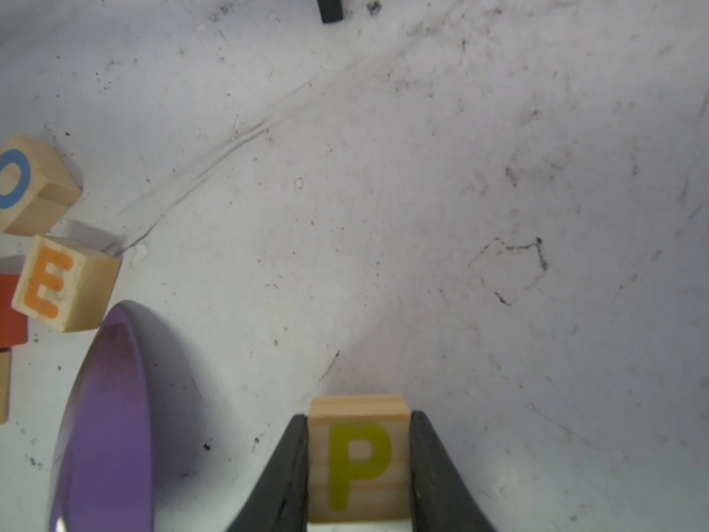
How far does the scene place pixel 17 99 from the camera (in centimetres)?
14.9

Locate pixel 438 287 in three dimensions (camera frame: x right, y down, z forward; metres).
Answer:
(0.030, 0.007, 0.107)

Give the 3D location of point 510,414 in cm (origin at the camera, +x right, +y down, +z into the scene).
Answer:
(5.2, 4.6, 10.0)

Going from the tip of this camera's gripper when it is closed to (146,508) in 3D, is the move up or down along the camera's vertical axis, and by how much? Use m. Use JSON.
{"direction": "down", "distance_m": 0.018}

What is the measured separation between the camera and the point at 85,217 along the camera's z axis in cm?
13.7

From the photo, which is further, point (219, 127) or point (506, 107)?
point (219, 127)

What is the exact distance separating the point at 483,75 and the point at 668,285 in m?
0.091

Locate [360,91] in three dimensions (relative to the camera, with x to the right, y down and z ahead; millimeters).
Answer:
(3, -65, 118)

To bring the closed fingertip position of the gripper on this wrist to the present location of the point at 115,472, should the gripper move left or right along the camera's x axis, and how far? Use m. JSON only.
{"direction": "left", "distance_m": 0.074}

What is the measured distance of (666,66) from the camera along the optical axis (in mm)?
99

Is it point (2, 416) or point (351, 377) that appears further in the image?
point (2, 416)

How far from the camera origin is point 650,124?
99 mm

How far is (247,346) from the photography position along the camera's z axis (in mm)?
118

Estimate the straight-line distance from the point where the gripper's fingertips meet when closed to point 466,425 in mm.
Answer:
38

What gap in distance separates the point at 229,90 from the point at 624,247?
0.527 ft

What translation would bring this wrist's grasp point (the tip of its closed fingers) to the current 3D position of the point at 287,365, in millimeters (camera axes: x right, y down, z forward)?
(-27, -14, 19)

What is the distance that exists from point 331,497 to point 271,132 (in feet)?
0.401

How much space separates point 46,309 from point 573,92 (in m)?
0.216

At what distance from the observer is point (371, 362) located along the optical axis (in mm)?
109

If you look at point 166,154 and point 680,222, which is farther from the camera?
point 166,154

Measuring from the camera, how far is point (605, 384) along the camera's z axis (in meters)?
0.096

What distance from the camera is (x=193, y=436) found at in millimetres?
119

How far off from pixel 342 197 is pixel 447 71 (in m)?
0.060

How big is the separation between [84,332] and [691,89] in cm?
24.9

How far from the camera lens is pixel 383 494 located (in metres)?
0.086
